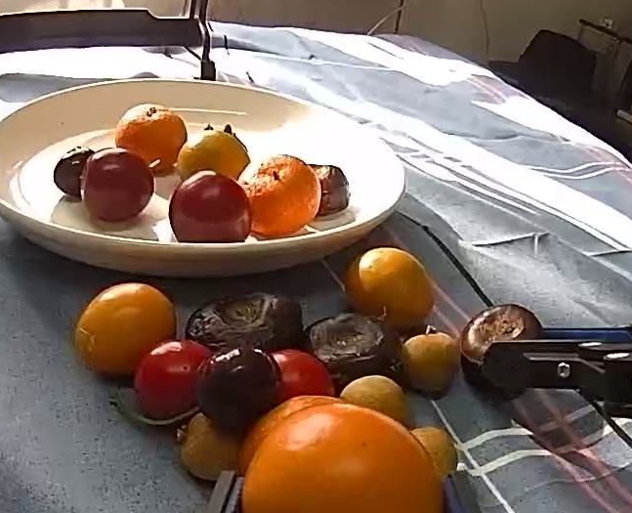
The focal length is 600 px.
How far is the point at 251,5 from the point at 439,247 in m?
1.10

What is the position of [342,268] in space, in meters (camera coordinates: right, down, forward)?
(0.014, 0.006, 0.318)

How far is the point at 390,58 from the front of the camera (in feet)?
2.78

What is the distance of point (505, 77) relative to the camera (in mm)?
1412

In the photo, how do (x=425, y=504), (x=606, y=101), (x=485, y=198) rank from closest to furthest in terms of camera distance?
(x=425, y=504)
(x=485, y=198)
(x=606, y=101)

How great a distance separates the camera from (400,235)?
0.35 m

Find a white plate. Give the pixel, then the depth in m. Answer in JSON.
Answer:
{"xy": [22, 189], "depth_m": 0.313}

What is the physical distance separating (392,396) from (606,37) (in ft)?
5.54

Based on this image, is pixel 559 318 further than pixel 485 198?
No

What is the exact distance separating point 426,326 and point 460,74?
2.036ft

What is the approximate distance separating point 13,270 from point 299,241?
134mm

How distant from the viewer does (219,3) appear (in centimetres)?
125.2

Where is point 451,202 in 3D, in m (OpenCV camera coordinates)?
(0.093, -0.038, 0.409)

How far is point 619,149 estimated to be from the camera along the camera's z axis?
3.784 feet

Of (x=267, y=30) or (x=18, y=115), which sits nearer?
(x=18, y=115)

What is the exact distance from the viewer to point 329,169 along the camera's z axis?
350 millimetres

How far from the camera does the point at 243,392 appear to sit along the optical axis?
0.17 m

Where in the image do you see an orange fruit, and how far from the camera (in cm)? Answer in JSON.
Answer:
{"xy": [342, 495], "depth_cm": 9.9}

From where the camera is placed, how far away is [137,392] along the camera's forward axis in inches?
7.70
